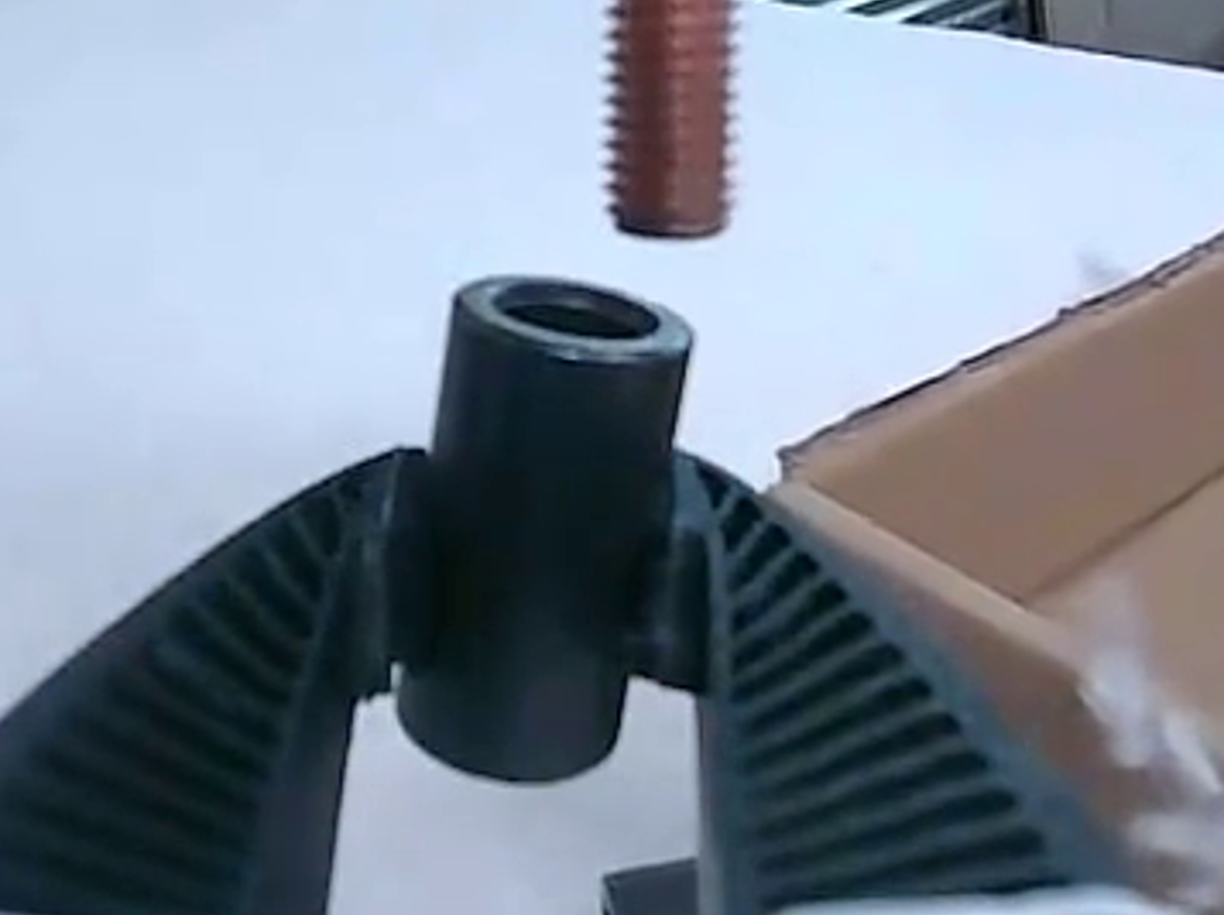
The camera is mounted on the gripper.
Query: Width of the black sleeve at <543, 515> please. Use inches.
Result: About 0.7 inches, judging by the image.
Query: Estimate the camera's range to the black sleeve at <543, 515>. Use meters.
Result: About 0.112 meters from the camera.
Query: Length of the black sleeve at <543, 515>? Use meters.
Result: Probably 0.038 meters.
